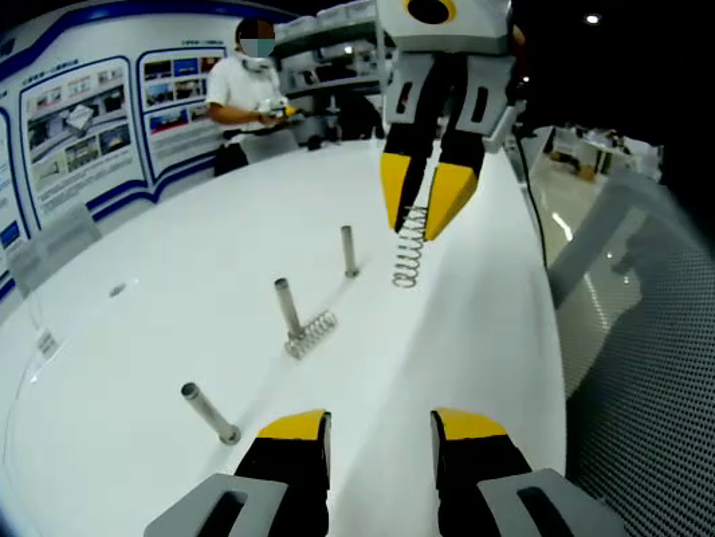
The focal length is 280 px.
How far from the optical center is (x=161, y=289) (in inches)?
13.59

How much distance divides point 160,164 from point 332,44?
6.494 feet

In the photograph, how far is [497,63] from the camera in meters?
0.12

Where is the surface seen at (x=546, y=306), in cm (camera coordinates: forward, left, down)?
(24.6, -19.5, 3.8)

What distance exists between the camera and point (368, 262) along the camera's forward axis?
350 mm

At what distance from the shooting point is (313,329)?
25.4cm

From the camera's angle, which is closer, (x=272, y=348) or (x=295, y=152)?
(x=272, y=348)

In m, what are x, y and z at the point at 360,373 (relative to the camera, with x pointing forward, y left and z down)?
(0.208, -0.001, 0.081)

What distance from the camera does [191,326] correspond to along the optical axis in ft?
0.88

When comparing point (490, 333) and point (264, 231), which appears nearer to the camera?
point (490, 333)

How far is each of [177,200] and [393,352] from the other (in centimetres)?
99.3

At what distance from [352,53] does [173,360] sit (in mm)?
3163

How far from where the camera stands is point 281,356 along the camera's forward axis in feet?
0.75

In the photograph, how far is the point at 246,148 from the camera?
1.31 m

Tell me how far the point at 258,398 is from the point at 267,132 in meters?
1.55

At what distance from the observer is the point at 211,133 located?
2115 mm
